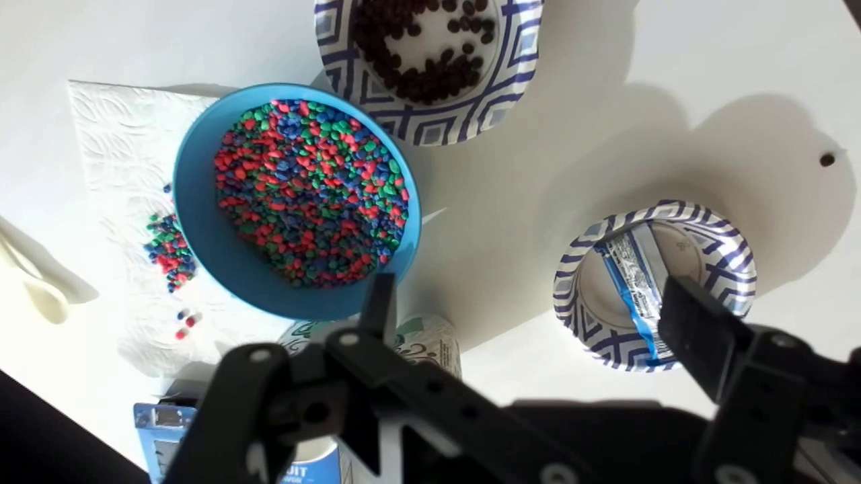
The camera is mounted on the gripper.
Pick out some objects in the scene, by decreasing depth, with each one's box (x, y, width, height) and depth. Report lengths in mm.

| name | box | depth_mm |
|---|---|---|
| white plastic spoon | [0, 232, 69, 92] | 470 |
| colorful pebble | [143, 214, 53, 79] | 438 |
| white paper towel | [69, 82, 226, 295] | 402 |
| patterned paper bowl | [553, 200, 204, 172] | 393 |
| blue white wrapper packet | [595, 223, 78, 140] | 388 |
| colorful pebble | [215, 100, 194, 188] | 373 |
| blue bowl | [173, 84, 249, 236] | 372 |
| patterned paper bowl | [315, 0, 229, 146] | 335 |

